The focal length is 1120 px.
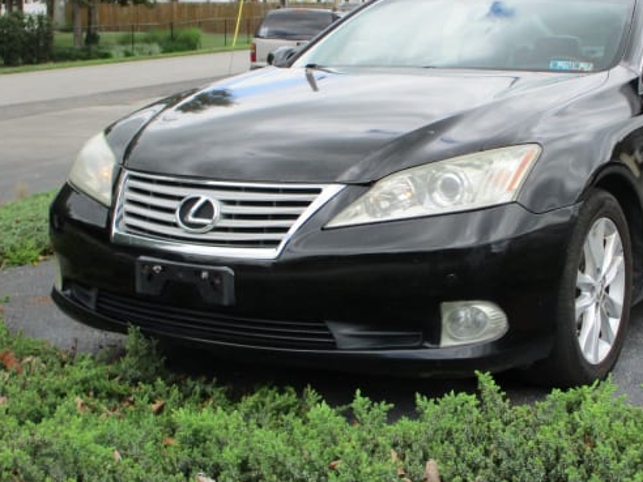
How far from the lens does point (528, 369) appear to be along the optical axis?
4.02 m

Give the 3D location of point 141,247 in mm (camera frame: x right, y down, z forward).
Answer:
(-629, 22, 4004)

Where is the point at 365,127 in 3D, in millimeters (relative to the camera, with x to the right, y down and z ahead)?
(157, -408, 4020)

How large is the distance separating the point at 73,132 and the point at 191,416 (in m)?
12.3

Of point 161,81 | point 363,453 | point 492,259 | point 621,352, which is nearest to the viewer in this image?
point 363,453

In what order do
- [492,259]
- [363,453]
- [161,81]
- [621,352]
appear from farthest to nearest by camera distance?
[161,81]
[621,352]
[492,259]
[363,453]

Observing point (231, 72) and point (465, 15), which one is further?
point (231, 72)

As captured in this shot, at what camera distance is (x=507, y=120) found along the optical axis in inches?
157

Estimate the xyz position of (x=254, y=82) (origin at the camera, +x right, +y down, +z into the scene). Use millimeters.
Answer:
(-297, -700, 4984)

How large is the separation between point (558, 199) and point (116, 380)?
172 centimetres

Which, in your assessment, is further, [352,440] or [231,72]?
[231,72]

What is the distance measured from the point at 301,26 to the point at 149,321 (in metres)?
20.6

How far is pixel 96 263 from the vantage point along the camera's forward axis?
416 centimetres

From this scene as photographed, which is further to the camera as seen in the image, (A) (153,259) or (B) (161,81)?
(B) (161,81)

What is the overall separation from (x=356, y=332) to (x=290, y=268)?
30 centimetres

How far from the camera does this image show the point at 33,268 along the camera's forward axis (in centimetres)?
659

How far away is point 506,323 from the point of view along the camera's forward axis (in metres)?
3.71

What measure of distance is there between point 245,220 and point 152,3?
159 feet

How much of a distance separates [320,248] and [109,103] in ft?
54.7

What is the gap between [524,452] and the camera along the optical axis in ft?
9.79

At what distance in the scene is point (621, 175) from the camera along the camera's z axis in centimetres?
424

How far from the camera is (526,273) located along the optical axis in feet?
12.1

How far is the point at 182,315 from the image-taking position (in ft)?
13.0
